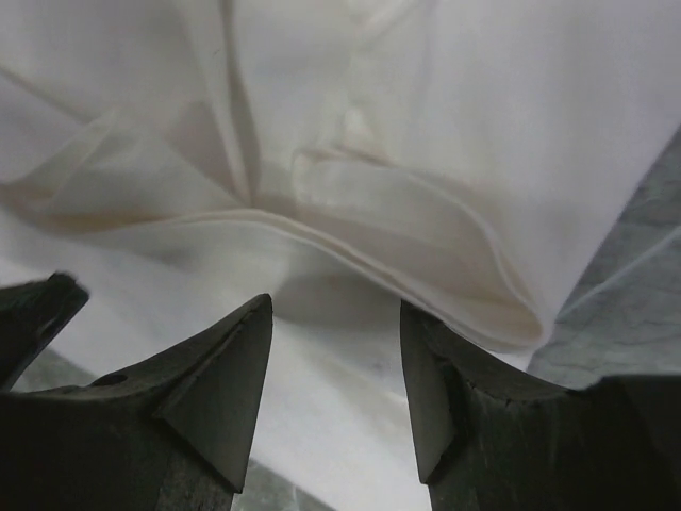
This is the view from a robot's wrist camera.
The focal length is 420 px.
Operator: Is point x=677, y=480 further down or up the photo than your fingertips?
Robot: Down.
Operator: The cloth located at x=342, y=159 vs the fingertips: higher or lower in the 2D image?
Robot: Higher.
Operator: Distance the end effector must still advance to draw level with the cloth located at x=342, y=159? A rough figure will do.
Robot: ~0.03m.
